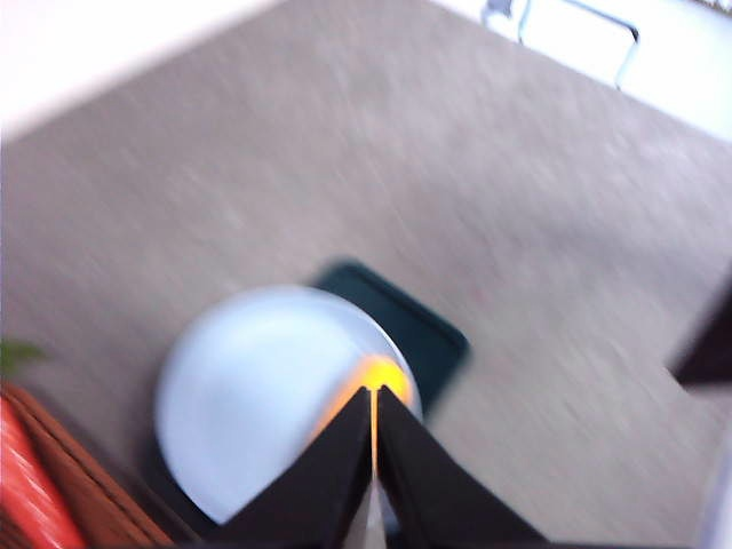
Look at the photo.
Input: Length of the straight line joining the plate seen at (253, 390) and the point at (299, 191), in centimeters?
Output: 25.9 cm
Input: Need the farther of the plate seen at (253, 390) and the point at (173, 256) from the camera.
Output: the point at (173, 256)
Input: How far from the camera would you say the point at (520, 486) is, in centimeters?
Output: 43.1 cm
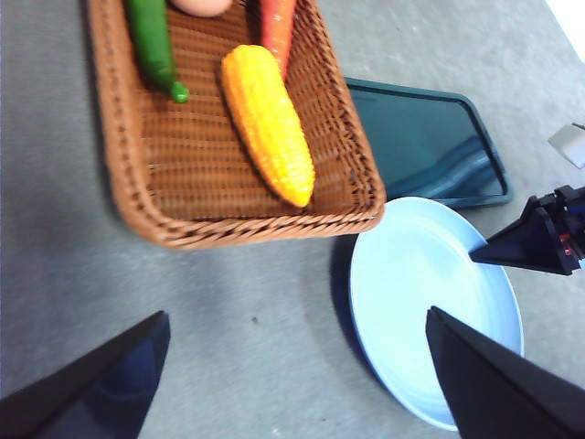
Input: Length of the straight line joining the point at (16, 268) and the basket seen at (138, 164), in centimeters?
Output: 9.4 cm
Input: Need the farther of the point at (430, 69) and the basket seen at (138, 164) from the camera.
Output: the point at (430, 69)
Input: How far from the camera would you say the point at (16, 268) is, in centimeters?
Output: 24.4 cm
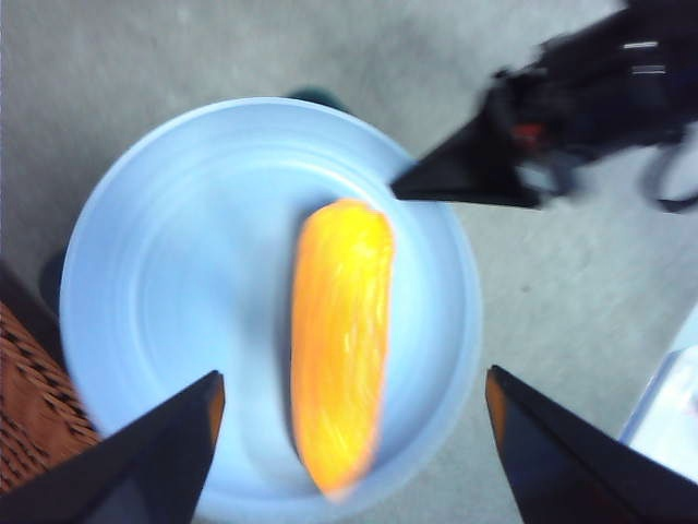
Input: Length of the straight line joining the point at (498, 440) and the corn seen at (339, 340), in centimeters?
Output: 11.6 cm
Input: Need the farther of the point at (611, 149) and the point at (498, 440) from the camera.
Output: the point at (611, 149)
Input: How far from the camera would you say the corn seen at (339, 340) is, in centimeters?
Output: 22.3 cm
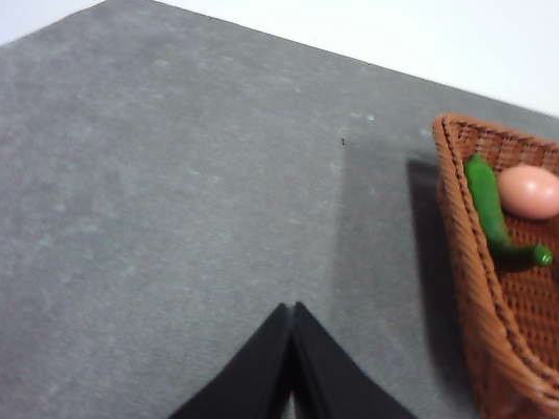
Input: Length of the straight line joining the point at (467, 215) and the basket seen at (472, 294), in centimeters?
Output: 6.7 cm
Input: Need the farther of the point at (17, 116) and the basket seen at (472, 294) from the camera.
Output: the point at (17, 116)
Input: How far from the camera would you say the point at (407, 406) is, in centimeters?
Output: 24.9 cm
